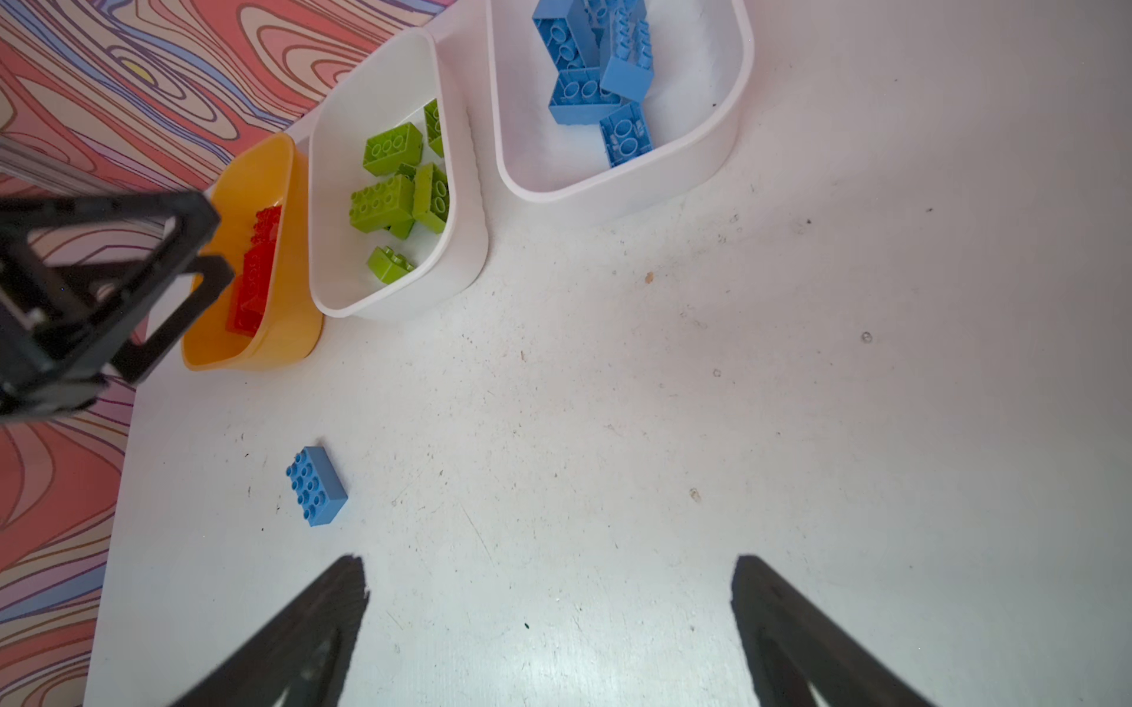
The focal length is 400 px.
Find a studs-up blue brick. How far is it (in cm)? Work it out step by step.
Location: (312, 477)
Edge pixels: (299, 453), (332, 520)
Size in pixels = sqrt((332 - 299)**2 + (520 - 453)**2) = 75 px
True size ~ 6.7 cm
Distance = focal length * true size / size in pixels = 400 * 6.7 / 75 = 35.7 cm
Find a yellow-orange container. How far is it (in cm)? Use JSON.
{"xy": [265, 175], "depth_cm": 49.1}
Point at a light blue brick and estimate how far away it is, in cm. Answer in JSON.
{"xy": [583, 104], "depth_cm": 30.5}
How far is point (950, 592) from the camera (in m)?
0.183
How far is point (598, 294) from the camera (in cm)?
29.5
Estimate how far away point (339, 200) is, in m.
0.401
